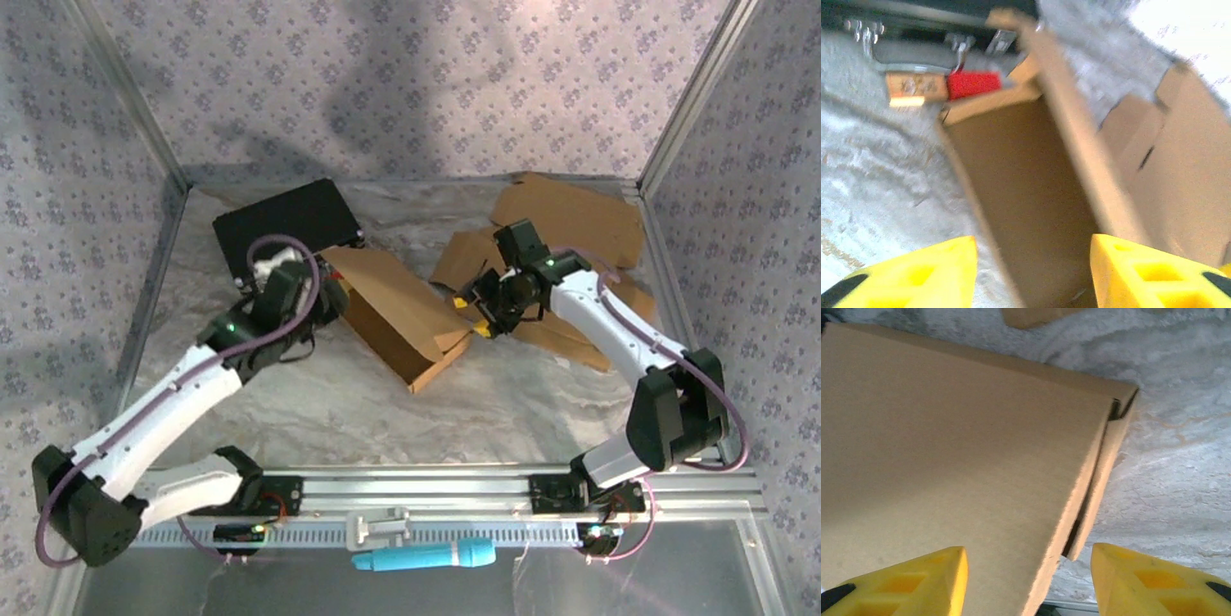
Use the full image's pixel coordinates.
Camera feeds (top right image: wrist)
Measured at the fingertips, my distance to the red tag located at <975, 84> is 9.3 in.
